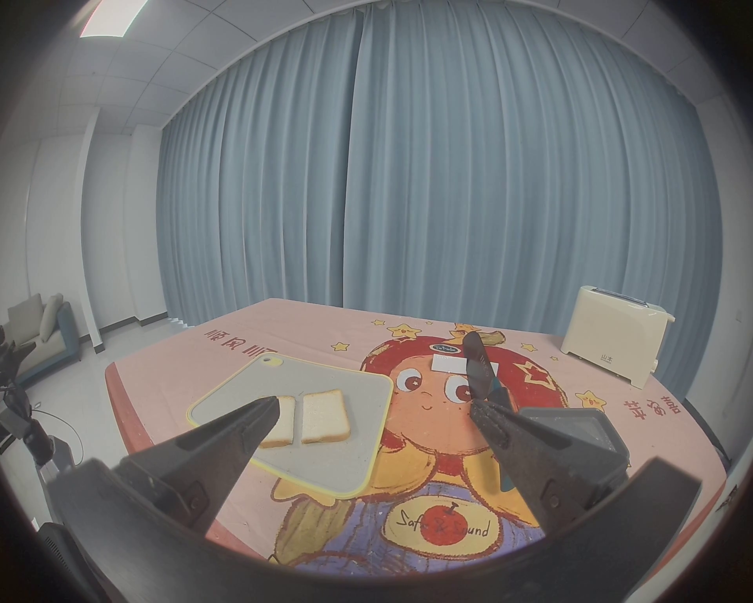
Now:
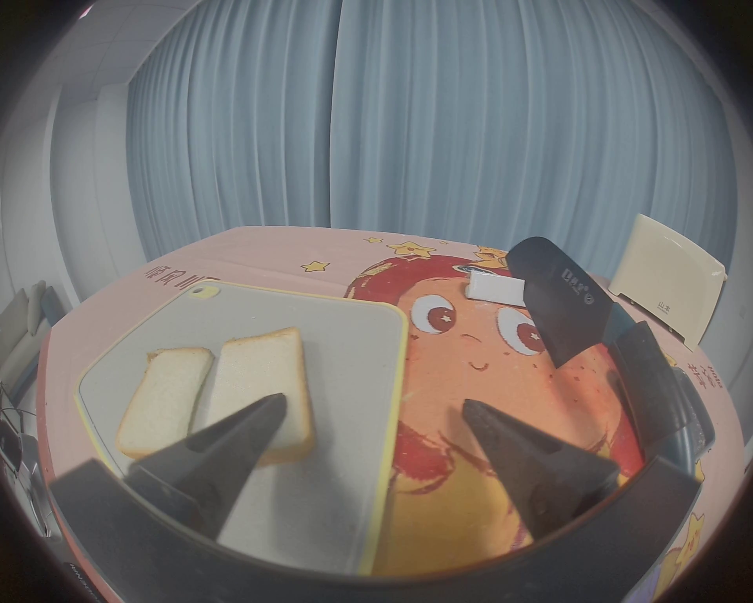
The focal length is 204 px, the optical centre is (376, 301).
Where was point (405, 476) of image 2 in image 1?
[385, 446]
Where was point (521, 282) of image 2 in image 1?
[465, 359]
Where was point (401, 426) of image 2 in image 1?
[385, 429]
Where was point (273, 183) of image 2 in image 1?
[294, 253]
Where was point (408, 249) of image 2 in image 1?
[402, 331]
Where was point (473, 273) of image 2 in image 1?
[435, 356]
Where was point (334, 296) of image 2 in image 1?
[354, 369]
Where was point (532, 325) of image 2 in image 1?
[467, 386]
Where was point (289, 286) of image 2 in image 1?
[327, 361]
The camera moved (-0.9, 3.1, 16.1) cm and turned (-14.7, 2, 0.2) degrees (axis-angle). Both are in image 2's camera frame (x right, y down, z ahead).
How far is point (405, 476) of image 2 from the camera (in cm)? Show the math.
Same point in image 1: (385, 446)
Lens distortion: too large to triangulate
Estimated depth ≈ 7.0 cm
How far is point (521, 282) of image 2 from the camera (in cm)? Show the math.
Same point in image 1: (465, 359)
Lens distortion: too large to triangulate
Estimated depth ≈ 18.0 cm
